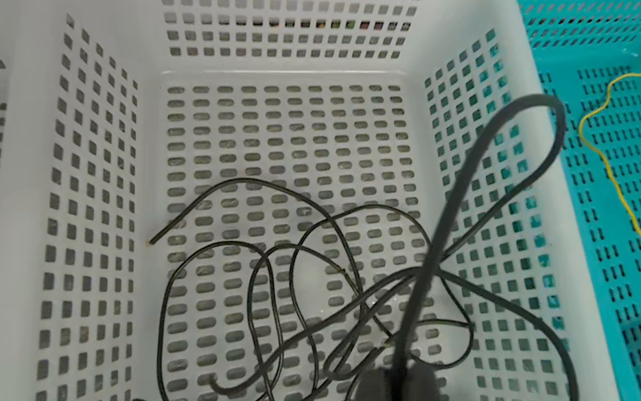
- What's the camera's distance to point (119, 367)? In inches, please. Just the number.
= 10.8
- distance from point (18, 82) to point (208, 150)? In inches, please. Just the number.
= 4.7
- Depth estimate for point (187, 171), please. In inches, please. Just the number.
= 12.4
